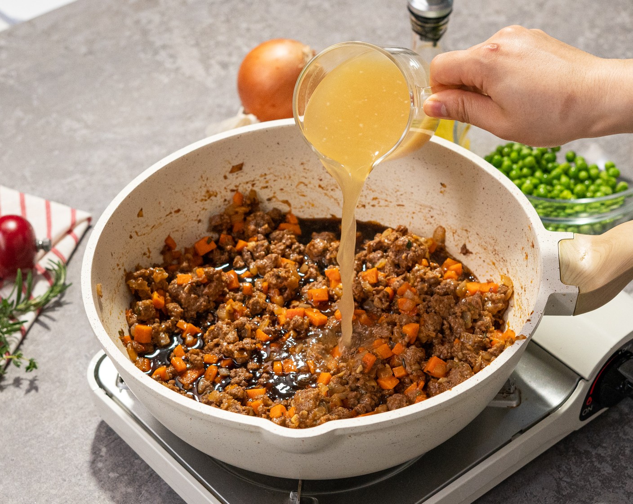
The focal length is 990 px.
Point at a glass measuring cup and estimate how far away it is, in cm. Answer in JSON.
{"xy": [406, 71], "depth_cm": 60.1}
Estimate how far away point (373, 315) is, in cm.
67.1
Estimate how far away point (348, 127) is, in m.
0.596
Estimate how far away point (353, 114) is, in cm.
59.4
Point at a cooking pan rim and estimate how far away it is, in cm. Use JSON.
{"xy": [265, 423], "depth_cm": 50.8}
